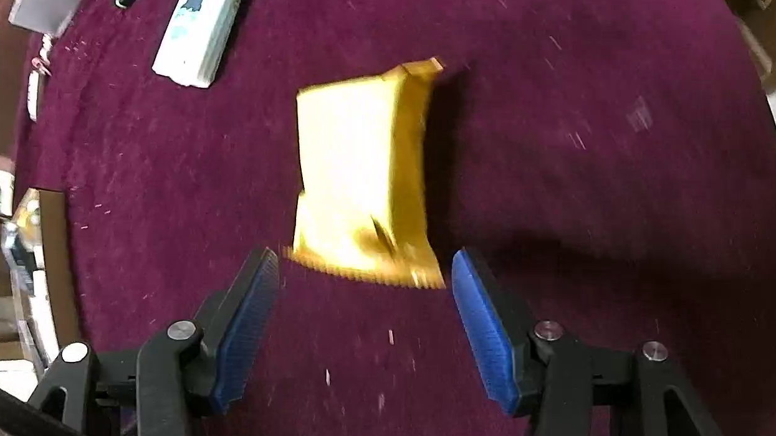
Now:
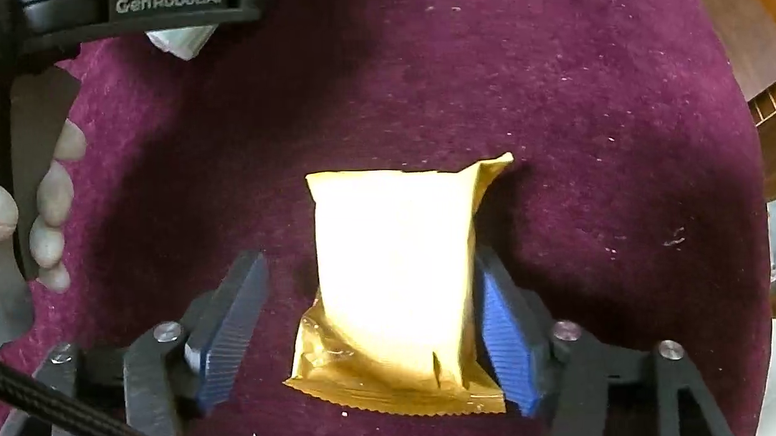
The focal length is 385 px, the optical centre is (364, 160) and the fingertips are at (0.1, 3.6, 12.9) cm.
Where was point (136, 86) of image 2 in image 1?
[174, 119]
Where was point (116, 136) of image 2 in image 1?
[171, 161]
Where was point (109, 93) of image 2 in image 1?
[154, 131]
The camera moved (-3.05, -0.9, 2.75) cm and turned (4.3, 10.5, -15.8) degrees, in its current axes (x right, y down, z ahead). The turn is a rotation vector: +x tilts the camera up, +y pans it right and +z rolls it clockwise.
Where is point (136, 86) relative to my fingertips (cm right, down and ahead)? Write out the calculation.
In image 1: (174, 119)
Lens distortion: too large to triangulate
Depth by eye ≈ 18.7 cm
Right of the camera ≈ -12.9 cm
Down from the camera ≈ -4.2 cm
Offset = (right, down, depth) - fingertips = (-12.9, -4.2, 18.7) - (0.1, 3.6, 12.9) = (-13.0, -7.8, 5.8) cm
Is that point where the fingertips would close? no
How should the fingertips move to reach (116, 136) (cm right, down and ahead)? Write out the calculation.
In image 1: (171, 161)
Lens distortion: too large to triangulate
Depth by eye ≈ 18.0 cm
Right of the camera ≈ -13.7 cm
Down from the camera ≈ -1.3 cm
Offset = (right, down, depth) - fingertips = (-13.7, -1.3, 18.0) - (0.1, 3.6, 12.9) = (-13.8, -4.9, 5.1) cm
Is that point where the fingertips would close? no
